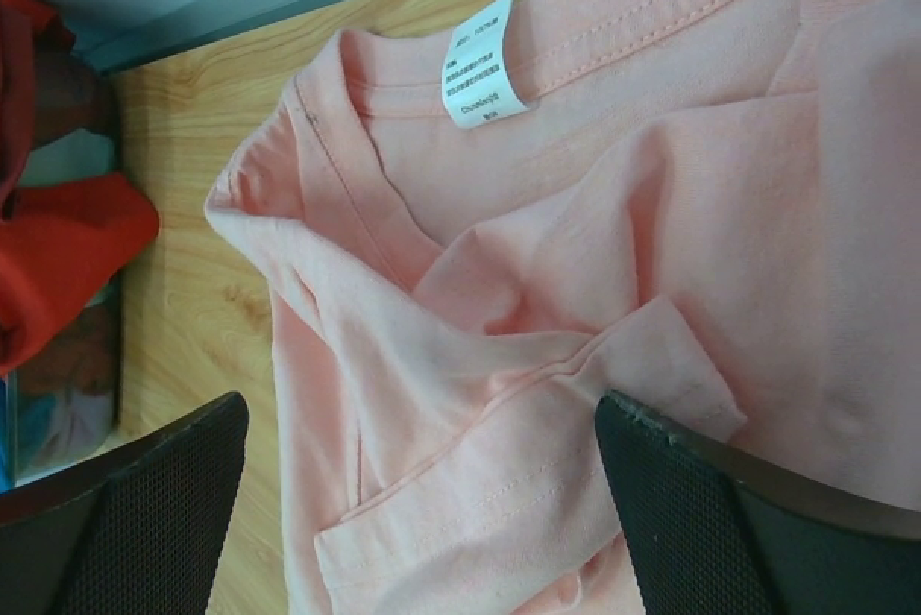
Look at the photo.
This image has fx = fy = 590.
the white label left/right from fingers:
right by 14 mm
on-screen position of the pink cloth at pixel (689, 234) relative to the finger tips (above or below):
above
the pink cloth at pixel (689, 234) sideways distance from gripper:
right by 57 mm
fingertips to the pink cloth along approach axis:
15 mm
